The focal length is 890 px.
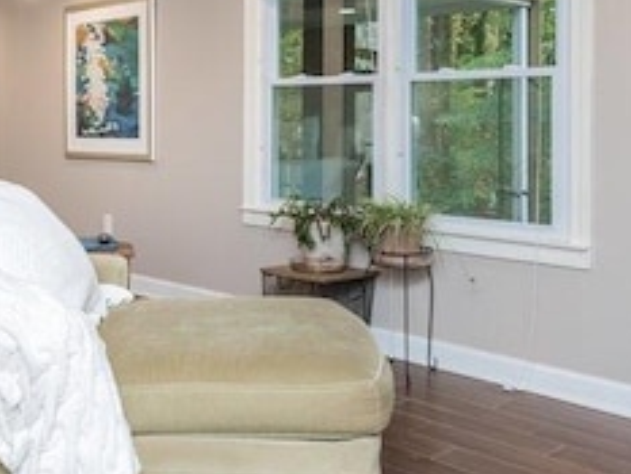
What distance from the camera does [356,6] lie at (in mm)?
4488

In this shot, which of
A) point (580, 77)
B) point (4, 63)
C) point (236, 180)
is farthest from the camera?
point (4, 63)

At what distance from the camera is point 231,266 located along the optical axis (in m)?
5.11

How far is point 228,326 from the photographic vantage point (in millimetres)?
2512

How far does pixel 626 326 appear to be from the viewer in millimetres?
3873

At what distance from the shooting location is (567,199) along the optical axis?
3955mm

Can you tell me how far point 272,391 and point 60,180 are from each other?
14.1 ft

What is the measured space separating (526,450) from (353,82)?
6.38 ft

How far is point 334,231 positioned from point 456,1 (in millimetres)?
1209

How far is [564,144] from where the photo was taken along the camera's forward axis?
394cm

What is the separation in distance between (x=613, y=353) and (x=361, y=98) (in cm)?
160

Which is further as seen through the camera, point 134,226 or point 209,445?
point 134,226

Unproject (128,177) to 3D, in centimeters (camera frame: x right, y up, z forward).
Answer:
(-119, 38, 562)

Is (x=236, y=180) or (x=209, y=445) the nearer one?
(x=209, y=445)

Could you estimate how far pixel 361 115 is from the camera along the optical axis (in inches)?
179

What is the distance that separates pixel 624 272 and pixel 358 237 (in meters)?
1.10

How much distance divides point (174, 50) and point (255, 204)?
1099mm

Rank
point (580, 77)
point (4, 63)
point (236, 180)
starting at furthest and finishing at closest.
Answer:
1. point (4, 63)
2. point (236, 180)
3. point (580, 77)

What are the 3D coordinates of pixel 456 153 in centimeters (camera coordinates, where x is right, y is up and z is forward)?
(63, 40, 428)

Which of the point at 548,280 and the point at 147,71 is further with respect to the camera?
the point at 147,71

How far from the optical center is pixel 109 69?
561 cm

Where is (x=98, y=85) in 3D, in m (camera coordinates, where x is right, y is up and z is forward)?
(-1.43, 0.99, 5.71)

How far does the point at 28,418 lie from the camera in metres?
2.10
